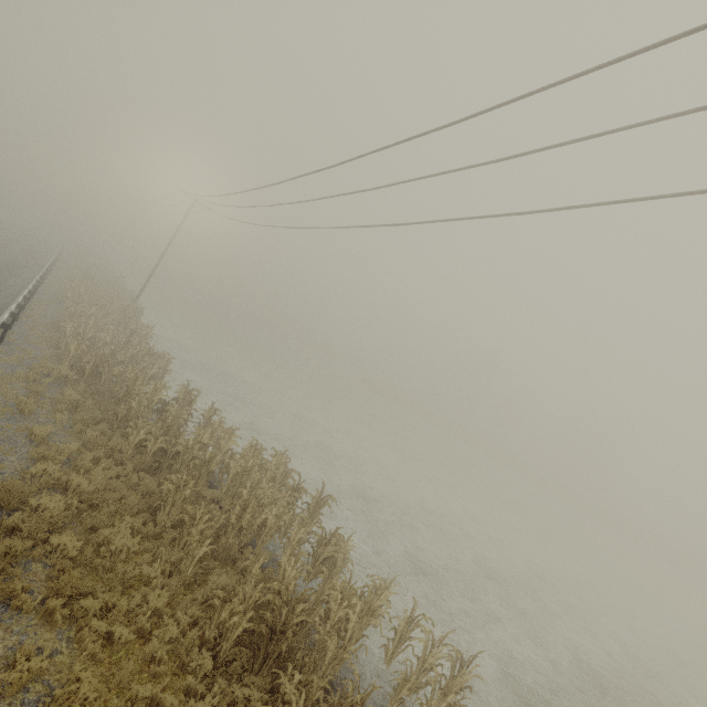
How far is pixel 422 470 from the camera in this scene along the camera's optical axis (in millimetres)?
31438

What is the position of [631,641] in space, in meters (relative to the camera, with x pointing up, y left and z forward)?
(-14.41, -13.91, 17.70)

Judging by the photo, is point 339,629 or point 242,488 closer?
point 339,629

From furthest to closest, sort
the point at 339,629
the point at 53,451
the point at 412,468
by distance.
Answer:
the point at 412,468, the point at 53,451, the point at 339,629

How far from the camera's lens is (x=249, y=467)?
1230 cm

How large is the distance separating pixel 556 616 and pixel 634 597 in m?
15.2

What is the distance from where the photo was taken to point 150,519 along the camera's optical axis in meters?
9.55

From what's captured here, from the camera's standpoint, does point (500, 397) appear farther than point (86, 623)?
Yes

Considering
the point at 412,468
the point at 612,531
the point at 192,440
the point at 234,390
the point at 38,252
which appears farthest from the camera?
the point at 612,531

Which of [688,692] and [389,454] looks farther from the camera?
[389,454]

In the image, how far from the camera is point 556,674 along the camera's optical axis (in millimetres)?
12211

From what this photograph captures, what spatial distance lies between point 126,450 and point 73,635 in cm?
621

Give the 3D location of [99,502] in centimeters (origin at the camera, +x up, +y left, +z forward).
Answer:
(-394, 672, 938)

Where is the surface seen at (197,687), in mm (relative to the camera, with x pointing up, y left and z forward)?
(-5967, 2791, 6312)

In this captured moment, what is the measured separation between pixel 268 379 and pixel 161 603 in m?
29.6

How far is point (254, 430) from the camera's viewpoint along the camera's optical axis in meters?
20.6
